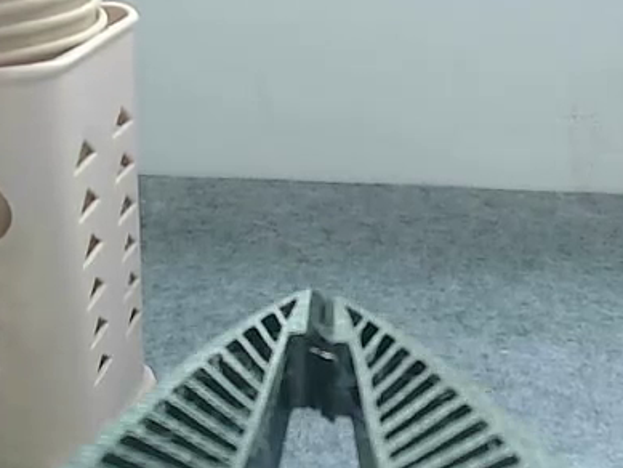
please estimate depth for pixel column 108, row 298
[a] 64 mm
[b] 160 mm
[c] 253 mm
[d] 101 mm

c

I'd like the distance from the camera to pixel column 180, row 324.
[a] 355 mm
[b] 775 mm
[c] 1692 mm

a

Please compare pixel column 521, row 201 and pixel column 56, row 76 and say which is nearer to the camera.
[a] pixel column 56, row 76
[b] pixel column 521, row 201

a

what depth is pixel column 263, row 257 at
[a] 268 mm
[b] 409 mm
[c] 175 mm
[d] 115 mm

b

Give me the range from the camera to pixel column 244, row 117.
[a] 327 mm
[b] 469 mm

b

